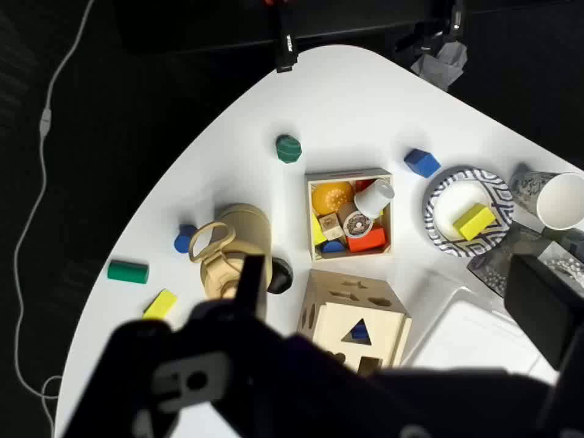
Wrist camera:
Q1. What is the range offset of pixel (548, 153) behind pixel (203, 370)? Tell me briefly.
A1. The range offset of pixel (548, 153) beyond pixel (203, 370) is 64.5 cm.

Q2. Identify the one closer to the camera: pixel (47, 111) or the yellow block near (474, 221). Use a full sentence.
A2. Between the yellow block near (474, 221) and pixel (47, 111), the nearer to the camera turns out to be the yellow block near (474, 221).

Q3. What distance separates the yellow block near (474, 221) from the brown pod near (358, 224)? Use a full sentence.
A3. The brown pod near (358, 224) lies at a distance from the yellow block near (474, 221) of about 20.8 cm.

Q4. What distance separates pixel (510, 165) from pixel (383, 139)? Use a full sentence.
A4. Pixel (383, 139) lies at a distance from pixel (510, 165) of about 23.1 cm.

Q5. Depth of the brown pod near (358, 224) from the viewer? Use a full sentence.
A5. The brown pod near (358, 224) appears at a camera distance of 70.2 cm.

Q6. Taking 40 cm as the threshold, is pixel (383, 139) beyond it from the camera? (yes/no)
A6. yes

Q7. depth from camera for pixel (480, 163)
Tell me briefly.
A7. Pixel (480, 163) has a depth from the camera of 75.5 cm.

